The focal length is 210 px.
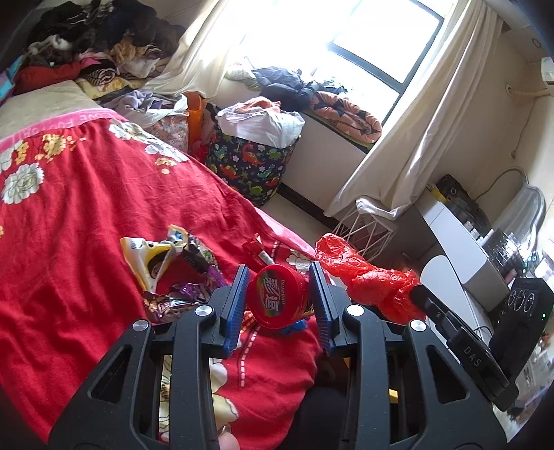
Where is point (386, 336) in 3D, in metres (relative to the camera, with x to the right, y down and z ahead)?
(0.043, 0.045, 0.066)

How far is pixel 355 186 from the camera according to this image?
1301 millimetres

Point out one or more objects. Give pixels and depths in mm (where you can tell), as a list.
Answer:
- red candy tube [277, 298]: 114 mm
- red floral bedspread [87, 277]

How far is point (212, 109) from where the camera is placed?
4.739 feet

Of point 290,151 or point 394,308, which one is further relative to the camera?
point 290,151

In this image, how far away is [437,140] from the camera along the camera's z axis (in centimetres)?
94.4

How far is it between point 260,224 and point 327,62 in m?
2.16

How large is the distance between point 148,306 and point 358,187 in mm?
1338

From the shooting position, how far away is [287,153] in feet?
4.08

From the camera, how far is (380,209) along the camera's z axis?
3.800 ft

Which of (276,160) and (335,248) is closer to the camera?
(335,248)

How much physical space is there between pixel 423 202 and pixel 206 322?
4.758 ft

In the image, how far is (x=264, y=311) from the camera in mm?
115

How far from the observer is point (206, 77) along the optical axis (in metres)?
1.33

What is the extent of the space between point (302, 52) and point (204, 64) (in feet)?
3.51

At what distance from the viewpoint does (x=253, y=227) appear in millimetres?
386

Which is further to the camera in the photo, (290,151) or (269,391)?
(290,151)

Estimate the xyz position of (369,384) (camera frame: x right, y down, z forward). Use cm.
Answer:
(2.6, 4.6, 4.3)
